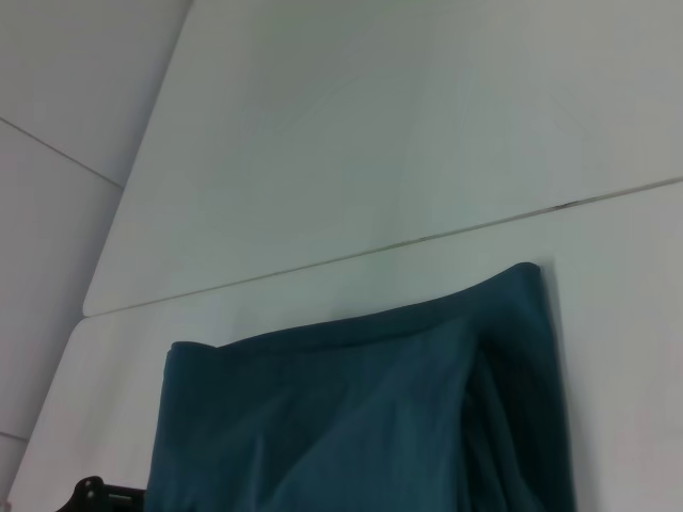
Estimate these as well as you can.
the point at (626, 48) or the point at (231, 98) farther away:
The point at (231, 98).
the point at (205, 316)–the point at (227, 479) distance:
8.2 inches.
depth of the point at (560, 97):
18.3 inches.
